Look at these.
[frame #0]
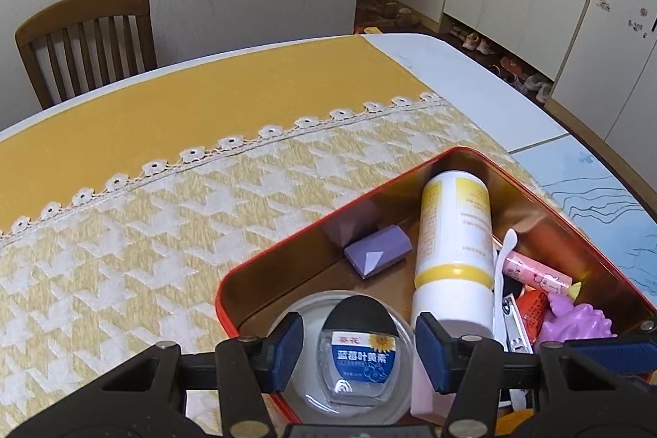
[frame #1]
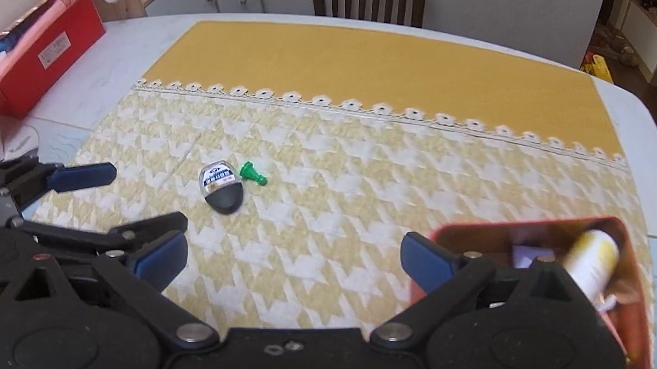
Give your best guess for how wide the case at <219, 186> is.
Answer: 0.038 meters
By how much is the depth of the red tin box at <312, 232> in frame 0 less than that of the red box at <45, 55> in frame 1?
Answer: 0.317 meters
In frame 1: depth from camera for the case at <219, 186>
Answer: 0.304 meters
